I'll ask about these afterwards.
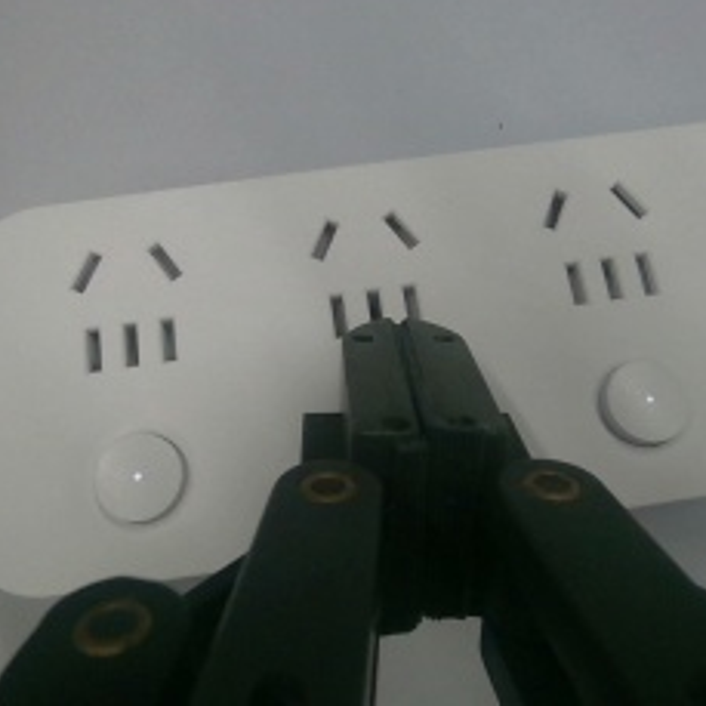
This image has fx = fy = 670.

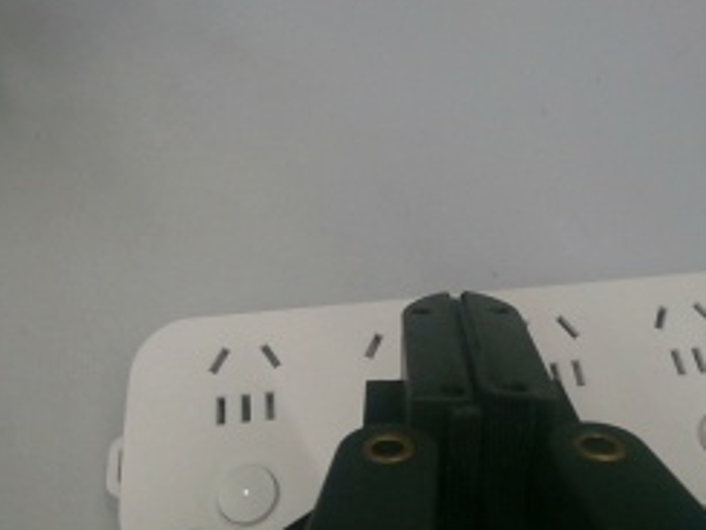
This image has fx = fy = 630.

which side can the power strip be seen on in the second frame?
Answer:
right
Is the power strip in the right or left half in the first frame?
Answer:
left
